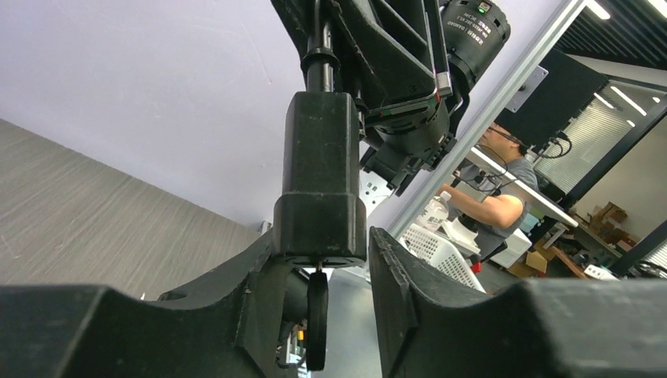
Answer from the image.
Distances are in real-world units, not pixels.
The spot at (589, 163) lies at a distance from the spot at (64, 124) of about 5117 mm.
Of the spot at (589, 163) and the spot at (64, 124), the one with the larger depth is the spot at (589, 163).
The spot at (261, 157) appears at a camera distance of 741 mm.
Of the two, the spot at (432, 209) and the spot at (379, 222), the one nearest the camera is the spot at (379, 222).
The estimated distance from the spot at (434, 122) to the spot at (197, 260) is 525 mm.
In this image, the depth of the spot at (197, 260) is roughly 619 mm.
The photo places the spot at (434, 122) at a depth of 245 mm.
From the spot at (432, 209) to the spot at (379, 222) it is 302 mm.
